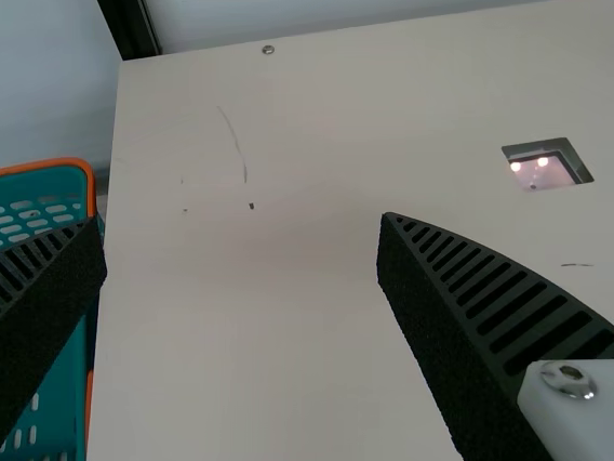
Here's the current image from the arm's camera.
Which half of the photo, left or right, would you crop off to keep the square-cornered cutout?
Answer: left
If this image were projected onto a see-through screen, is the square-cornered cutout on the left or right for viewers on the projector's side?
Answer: right
